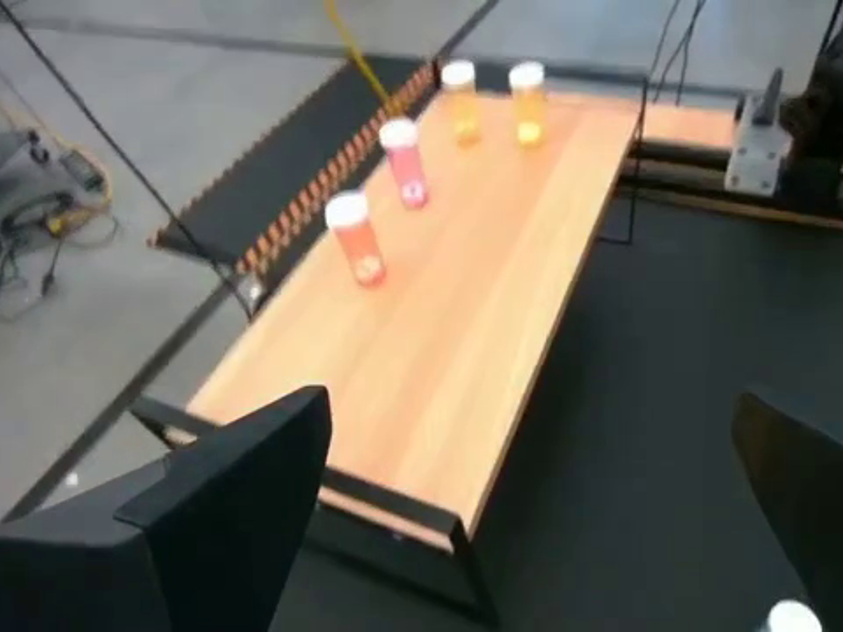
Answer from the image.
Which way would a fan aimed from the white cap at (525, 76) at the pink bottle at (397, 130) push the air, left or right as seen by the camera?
Left.
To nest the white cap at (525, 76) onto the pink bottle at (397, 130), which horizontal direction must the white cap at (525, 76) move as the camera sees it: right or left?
Left.
